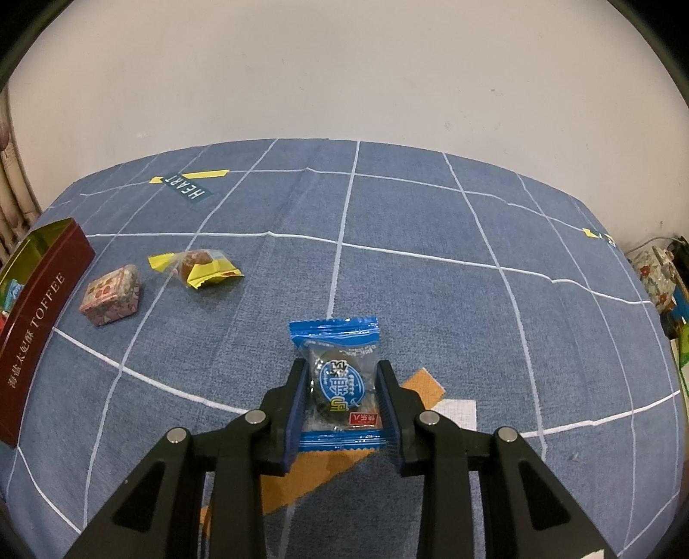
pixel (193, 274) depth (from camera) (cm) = 14.2
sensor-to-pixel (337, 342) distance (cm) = 12.1
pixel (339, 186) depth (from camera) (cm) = 25.0
